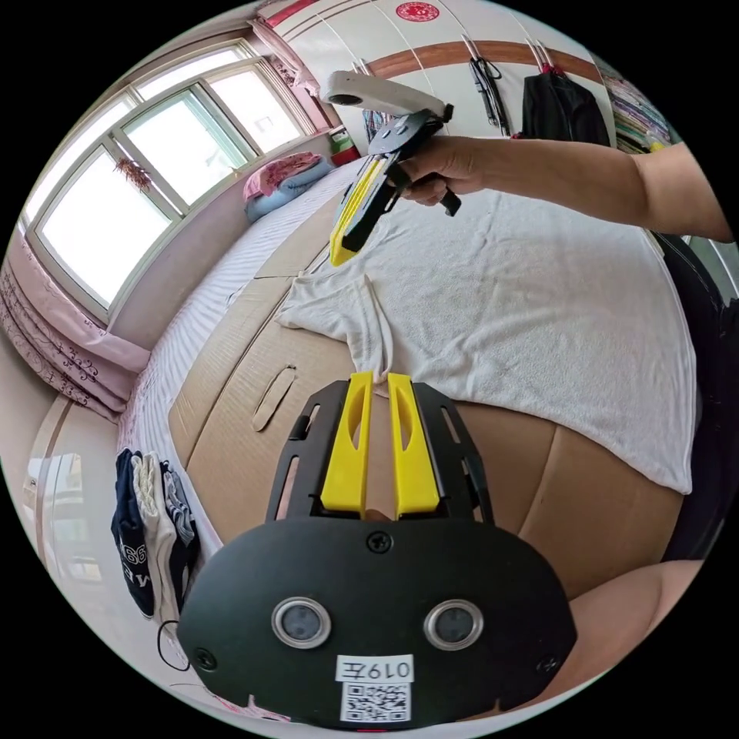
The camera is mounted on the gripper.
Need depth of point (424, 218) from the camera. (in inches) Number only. 16.7
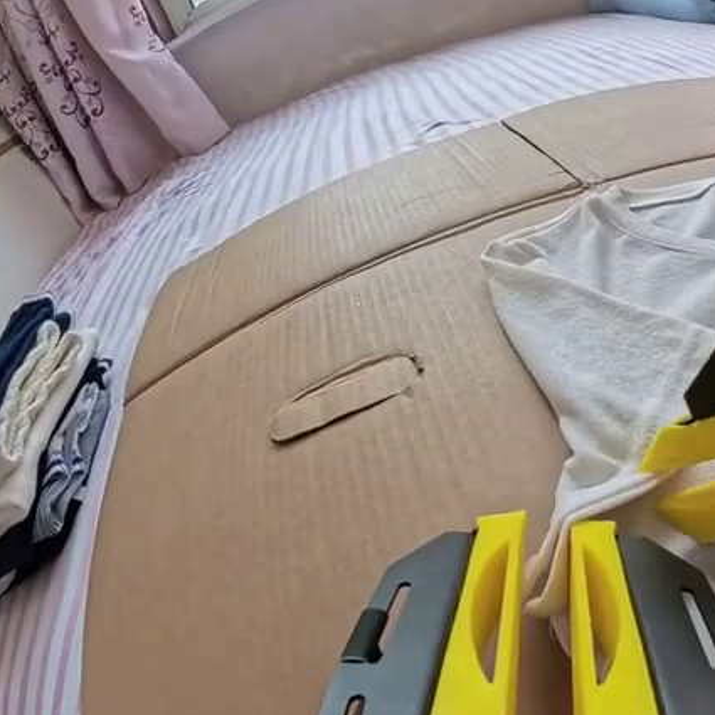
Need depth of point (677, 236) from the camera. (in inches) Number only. 13.5
